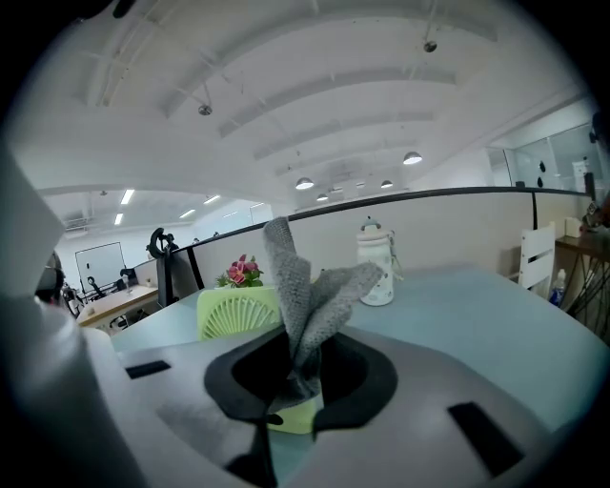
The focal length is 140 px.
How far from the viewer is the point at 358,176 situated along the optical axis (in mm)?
5330

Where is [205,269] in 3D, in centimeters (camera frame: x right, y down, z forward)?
(-54.9, 12.0, 69.3)

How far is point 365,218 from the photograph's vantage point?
43.4 centimetres

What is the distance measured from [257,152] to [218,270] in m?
4.057

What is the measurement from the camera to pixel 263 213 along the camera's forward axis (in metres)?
5.065

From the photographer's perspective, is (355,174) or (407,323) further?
(355,174)

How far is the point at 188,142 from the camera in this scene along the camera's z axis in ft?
6.405

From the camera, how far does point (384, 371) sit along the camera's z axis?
0.042 metres

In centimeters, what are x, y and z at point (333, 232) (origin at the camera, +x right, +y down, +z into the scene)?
(9.4, -5.2, 47.1)

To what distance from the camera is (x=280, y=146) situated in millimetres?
3473

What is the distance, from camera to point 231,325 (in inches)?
4.88

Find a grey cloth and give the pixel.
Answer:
(310,295)

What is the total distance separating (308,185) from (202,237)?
198.79 inches

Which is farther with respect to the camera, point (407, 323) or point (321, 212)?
point (321, 212)

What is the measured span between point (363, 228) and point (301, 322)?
27.2cm

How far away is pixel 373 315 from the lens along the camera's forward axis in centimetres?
26.1

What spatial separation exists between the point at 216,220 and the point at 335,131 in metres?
5.349

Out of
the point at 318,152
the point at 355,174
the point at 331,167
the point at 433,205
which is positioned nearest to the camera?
the point at 433,205
